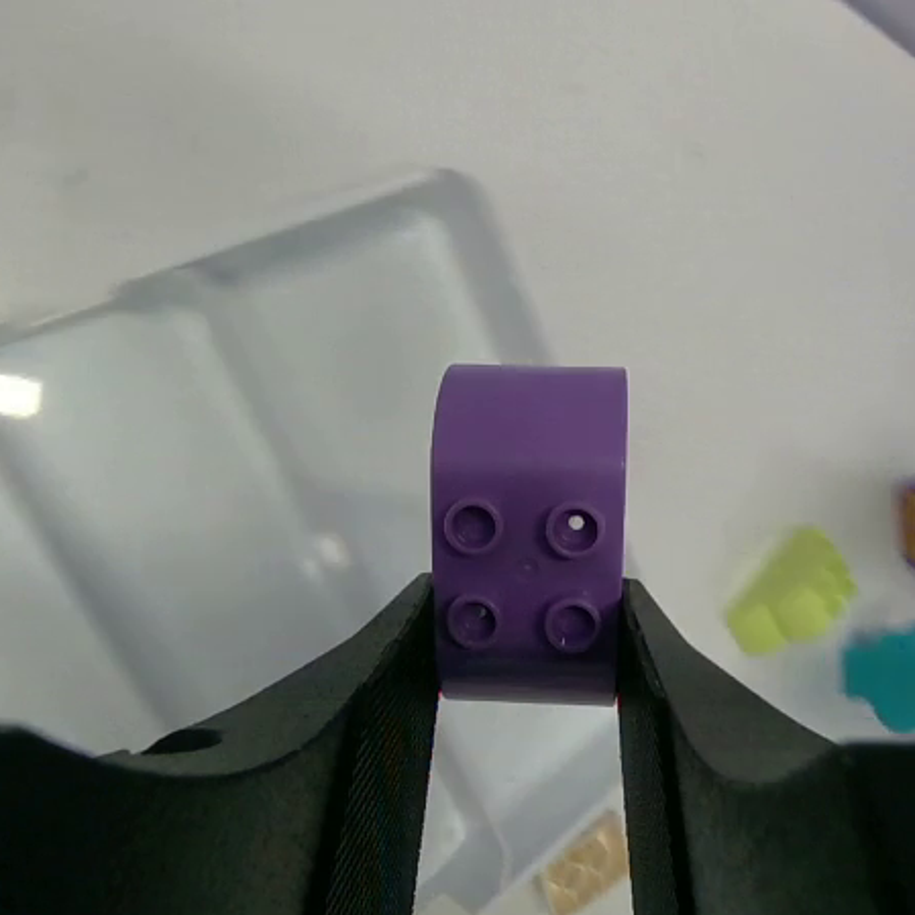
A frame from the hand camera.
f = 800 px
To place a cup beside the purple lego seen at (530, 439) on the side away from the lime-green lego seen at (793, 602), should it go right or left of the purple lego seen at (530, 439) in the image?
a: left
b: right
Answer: a
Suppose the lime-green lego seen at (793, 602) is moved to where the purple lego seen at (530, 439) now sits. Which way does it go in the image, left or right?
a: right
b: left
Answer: b
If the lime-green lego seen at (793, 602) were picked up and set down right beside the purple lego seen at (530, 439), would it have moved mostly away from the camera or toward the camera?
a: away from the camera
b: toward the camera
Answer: b
